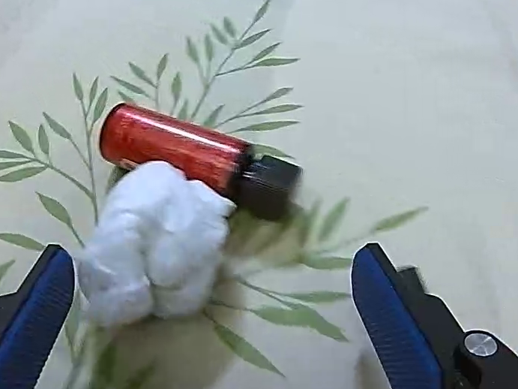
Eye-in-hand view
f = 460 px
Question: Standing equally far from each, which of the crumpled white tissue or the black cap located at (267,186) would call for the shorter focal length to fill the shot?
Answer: The crumpled white tissue.

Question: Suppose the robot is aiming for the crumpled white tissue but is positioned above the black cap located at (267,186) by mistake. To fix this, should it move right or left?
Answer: Left.

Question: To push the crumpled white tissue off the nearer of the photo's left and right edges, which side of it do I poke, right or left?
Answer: Right.

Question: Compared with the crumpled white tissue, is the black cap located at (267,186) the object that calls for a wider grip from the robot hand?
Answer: No.

